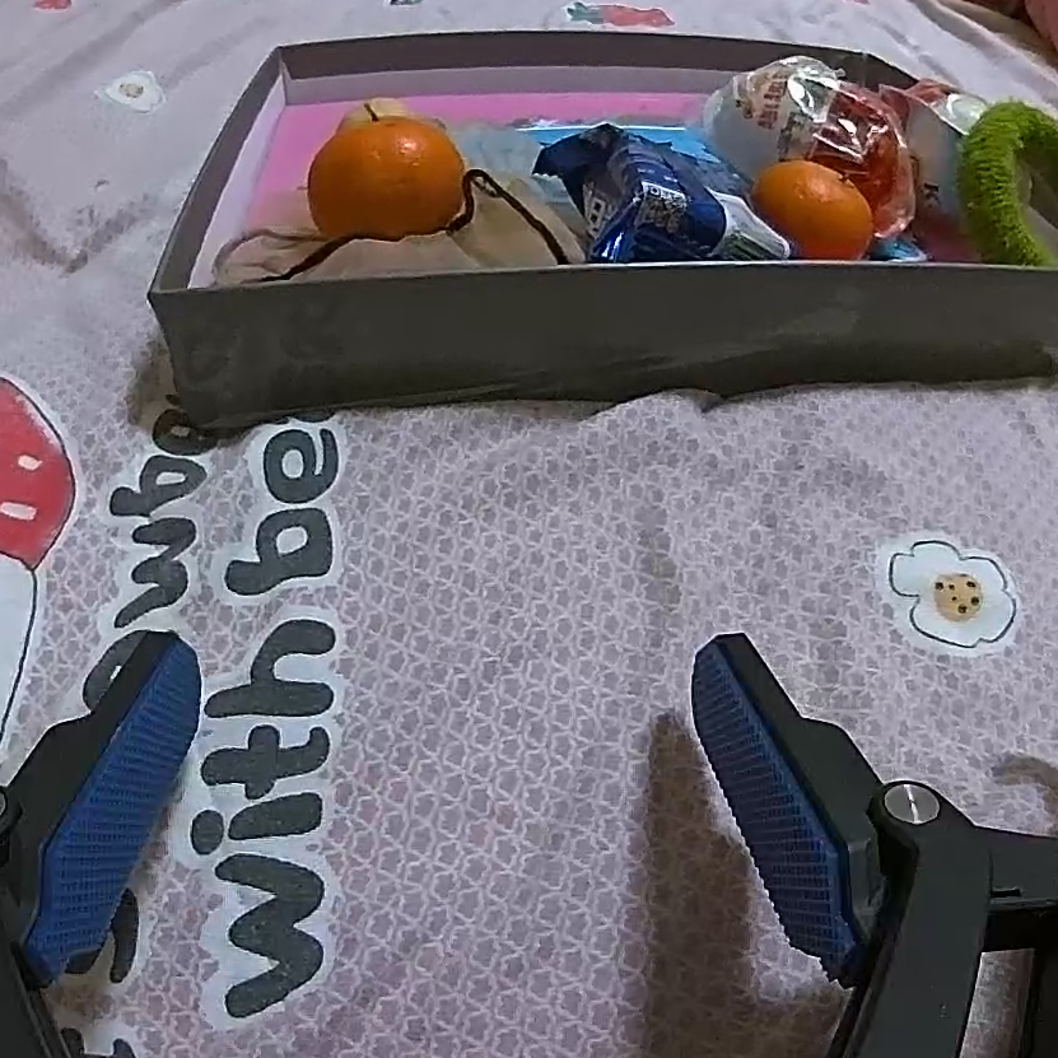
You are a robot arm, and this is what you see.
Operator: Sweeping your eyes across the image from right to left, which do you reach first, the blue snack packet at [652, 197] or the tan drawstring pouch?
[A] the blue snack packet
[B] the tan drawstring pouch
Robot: A
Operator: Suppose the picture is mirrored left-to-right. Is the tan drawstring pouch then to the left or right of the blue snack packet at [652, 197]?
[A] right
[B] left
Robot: A
